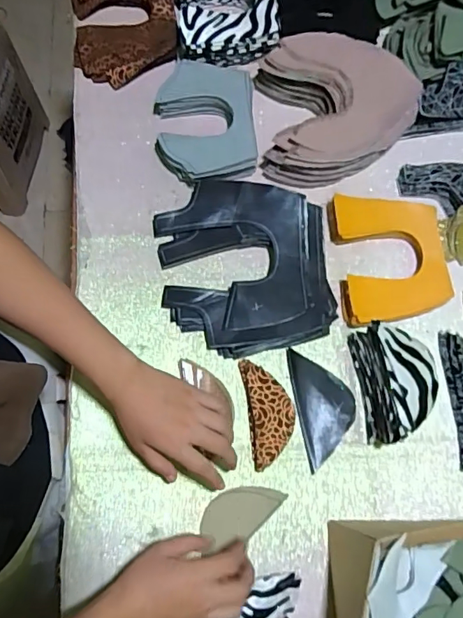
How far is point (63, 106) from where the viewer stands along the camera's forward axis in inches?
54.54

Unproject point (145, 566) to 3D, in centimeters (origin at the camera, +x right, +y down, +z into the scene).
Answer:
(-7.9, 23.3, 42.0)

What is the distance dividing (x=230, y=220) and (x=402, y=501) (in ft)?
1.200

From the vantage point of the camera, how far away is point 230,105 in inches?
24.18

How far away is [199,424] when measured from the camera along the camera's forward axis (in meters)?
0.459

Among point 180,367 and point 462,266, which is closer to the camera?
point 180,367

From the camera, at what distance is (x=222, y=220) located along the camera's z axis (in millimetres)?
580

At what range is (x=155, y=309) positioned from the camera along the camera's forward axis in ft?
1.830

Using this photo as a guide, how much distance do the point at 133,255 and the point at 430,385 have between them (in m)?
0.350

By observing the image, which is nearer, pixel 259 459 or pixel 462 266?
pixel 259 459

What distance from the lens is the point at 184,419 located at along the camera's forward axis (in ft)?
1.491

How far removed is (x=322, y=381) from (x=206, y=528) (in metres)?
0.204

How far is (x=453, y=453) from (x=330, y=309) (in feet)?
0.684

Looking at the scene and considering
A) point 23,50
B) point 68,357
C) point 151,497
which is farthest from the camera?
point 23,50

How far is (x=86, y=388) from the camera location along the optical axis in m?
0.515

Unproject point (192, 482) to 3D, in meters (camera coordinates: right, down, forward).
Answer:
(-0.044, 0.188, 0.510)

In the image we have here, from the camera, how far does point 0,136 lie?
42.37 inches

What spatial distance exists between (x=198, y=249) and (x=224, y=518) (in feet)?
0.994

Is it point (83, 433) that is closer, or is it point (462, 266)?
point (83, 433)

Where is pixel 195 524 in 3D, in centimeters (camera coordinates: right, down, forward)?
(-4.0, 22.8, 49.9)

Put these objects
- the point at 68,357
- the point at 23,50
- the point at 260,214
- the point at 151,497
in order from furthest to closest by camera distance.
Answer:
1. the point at 23,50
2. the point at 260,214
3. the point at 151,497
4. the point at 68,357

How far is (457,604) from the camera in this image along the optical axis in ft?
1.617

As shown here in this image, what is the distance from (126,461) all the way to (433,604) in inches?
12.95
